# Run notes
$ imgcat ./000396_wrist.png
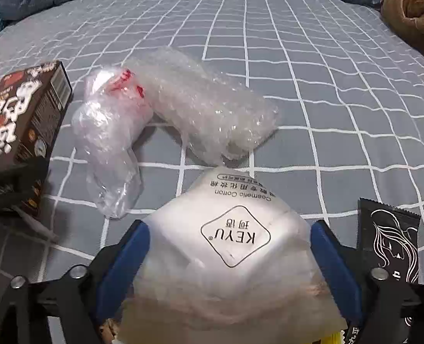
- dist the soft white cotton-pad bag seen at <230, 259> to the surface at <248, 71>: 20.4 cm
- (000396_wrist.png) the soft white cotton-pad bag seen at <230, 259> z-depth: 9.2 cm
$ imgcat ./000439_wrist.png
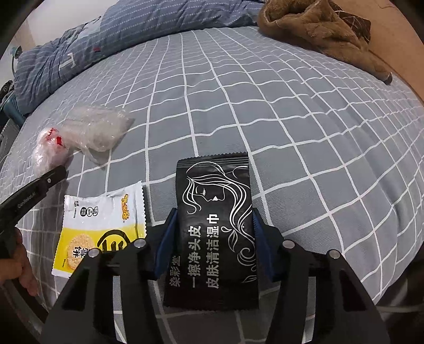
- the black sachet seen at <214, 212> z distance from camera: 10.6 cm
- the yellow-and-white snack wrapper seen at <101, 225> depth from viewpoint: 11.1 cm
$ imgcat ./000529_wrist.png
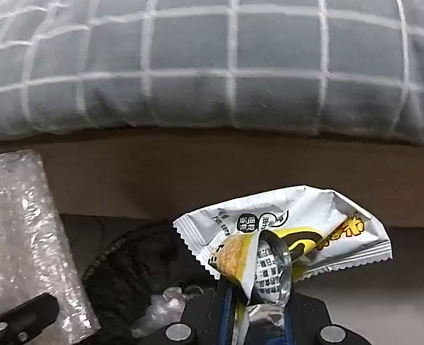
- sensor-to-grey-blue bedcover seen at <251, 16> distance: 15.8 cm
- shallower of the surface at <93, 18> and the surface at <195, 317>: the surface at <195, 317>
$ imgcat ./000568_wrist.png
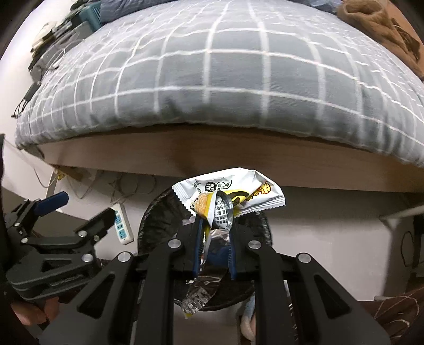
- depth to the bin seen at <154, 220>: 31.1 cm
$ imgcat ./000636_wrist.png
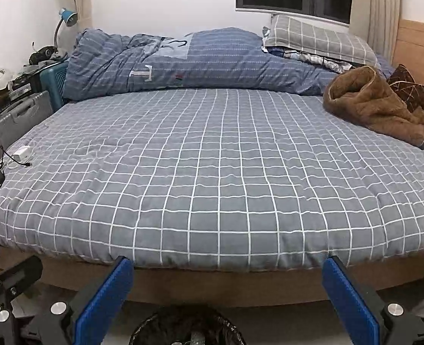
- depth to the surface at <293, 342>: 58.7 cm
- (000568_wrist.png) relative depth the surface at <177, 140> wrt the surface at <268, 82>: 10.2 cm
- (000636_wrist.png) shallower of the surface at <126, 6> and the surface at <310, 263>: the surface at <310, 263>
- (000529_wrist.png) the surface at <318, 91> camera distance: 16.0 cm
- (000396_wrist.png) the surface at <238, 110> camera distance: 15.2 cm
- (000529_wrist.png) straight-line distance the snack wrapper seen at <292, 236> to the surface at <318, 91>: 8.7 cm
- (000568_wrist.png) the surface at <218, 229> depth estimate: 9.8 cm
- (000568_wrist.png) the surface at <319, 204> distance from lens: 53.3 cm
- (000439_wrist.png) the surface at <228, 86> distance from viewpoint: 20.0 cm
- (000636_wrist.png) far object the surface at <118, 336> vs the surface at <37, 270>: the surface at <118, 336>
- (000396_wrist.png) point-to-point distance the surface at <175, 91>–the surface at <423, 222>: 22.0 cm
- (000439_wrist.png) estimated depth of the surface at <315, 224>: 10.5 cm
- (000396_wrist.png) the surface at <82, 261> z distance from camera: 12.9 cm
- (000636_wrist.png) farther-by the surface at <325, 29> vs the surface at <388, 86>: 38.0 cm
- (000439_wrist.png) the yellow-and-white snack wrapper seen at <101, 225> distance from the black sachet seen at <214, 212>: 10.2 cm
